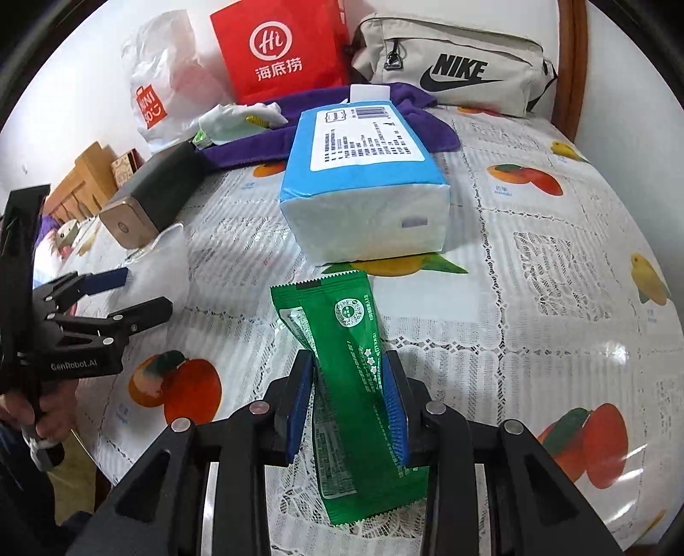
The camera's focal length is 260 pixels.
Find the difference in distance from the camera, the purple towel @ (x=259, y=145) versus the green packet @ (x=355, y=385). I need it in cm. Number only.
Answer: 13.2
What distance is pixel (x=411, y=70) from the camera at in cm? Number only.
Answer: 30.8
What distance separates pixel (x=424, y=203) from the camera in cm? Number only.
Answer: 12.8
Depth reading at the blue tissue pack @ (x=364, y=180) in cm? Number only.
Answer: 12.2
